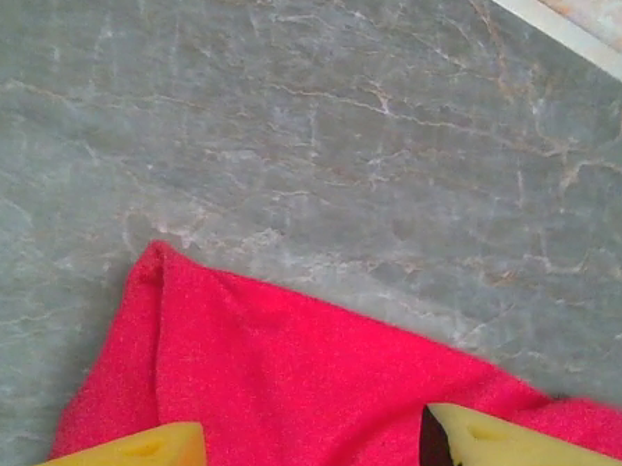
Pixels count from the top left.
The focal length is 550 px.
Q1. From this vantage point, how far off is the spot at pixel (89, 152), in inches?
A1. 10.4

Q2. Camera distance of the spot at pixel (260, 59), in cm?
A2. 29.6

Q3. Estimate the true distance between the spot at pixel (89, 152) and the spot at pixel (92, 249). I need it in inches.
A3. 1.9

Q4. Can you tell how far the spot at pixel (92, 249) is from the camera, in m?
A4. 0.260

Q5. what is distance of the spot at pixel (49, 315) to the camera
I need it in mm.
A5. 252

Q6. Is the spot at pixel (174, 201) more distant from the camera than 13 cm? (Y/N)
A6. Y.

